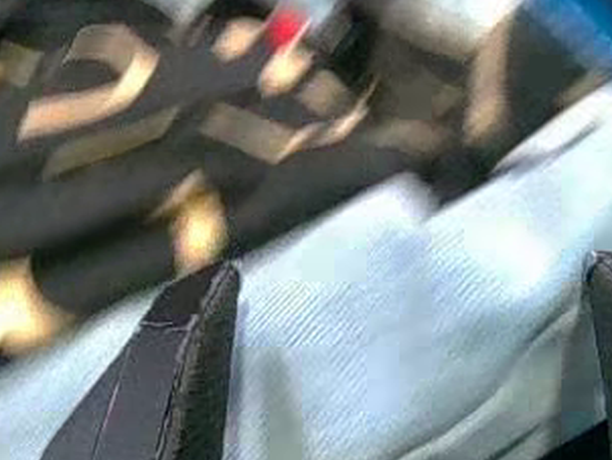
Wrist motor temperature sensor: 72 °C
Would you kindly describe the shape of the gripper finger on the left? It is a wedge that narrows towards a blunt tip at the top.
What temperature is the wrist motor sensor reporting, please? 72 °C
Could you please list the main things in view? Pale fabric, dark material with tan markings, dark gripper fingers
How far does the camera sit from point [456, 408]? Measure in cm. 12.9
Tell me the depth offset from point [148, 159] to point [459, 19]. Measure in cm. 3.9
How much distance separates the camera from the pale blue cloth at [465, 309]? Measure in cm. 12.0
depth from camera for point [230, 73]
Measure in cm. 17.7
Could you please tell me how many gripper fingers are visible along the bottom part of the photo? There are two gripper fingers visible.
